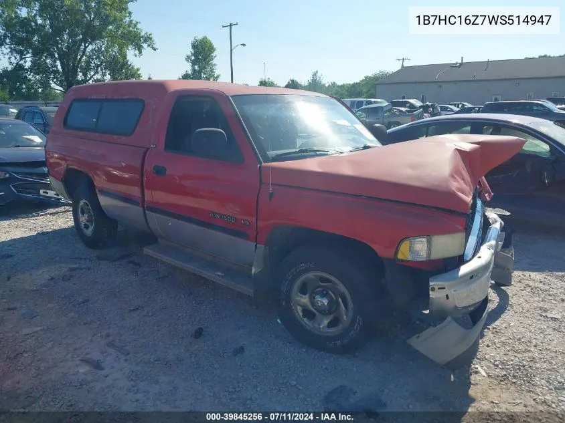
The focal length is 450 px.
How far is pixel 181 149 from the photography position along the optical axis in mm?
4184

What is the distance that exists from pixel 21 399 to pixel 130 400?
2.33ft

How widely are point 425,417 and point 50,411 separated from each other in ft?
7.58

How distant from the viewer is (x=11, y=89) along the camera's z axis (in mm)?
38767

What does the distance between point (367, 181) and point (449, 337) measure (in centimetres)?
112

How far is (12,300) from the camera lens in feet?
14.1

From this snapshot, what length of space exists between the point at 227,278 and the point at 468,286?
1876mm

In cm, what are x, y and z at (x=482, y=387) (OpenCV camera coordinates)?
(135, 119, 304)

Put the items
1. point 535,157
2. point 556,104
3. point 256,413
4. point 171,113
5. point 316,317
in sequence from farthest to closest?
1. point 556,104
2. point 535,157
3. point 171,113
4. point 316,317
5. point 256,413

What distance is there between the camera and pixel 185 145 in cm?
418

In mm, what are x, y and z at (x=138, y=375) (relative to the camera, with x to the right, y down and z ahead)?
(-1010, 1149, 3141)

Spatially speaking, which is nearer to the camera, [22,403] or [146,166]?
[22,403]

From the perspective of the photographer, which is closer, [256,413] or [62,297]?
[256,413]

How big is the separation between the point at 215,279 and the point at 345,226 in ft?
4.48

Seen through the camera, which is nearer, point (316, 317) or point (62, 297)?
point (316, 317)

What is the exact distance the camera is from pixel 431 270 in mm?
2915

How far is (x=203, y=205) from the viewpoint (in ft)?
12.8

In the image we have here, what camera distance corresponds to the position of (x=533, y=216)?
19.2 ft

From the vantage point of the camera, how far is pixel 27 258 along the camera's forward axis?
5.41m

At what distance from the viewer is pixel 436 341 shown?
286 centimetres

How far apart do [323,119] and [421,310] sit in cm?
201

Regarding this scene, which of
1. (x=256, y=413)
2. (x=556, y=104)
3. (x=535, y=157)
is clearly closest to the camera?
(x=256, y=413)

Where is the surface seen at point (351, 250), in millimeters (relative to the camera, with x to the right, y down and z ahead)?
(484, 278, 3162)
